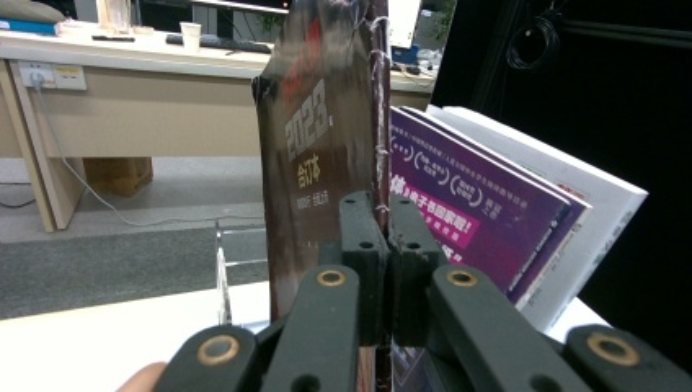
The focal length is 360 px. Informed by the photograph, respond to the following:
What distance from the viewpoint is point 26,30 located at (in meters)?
1.18

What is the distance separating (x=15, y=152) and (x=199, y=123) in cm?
63.2

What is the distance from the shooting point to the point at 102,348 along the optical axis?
35.4 cm

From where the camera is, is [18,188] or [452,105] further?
[18,188]

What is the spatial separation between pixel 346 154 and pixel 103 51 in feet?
4.70

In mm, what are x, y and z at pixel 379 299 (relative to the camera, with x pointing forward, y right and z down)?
(82, 8, 24)

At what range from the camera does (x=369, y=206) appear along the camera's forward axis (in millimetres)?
98

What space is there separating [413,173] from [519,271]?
0.372ft

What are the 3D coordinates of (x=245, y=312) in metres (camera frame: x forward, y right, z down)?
(0.417, -0.118, 0.138)

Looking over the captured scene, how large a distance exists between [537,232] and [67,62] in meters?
1.49

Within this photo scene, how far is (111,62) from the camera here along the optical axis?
1208 millimetres

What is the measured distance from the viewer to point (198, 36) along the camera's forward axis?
138.9 cm

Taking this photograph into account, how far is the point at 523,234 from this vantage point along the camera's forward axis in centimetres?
21.7

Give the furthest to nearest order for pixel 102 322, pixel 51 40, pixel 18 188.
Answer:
pixel 18 188 → pixel 51 40 → pixel 102 322

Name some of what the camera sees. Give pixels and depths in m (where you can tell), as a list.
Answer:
- white book (593, 218)
- purple book (477, 218): 0.243 m

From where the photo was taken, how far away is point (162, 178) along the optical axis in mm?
1955

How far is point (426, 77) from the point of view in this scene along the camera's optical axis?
172.5 cm

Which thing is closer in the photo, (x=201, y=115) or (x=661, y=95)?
(x=661, y=95)
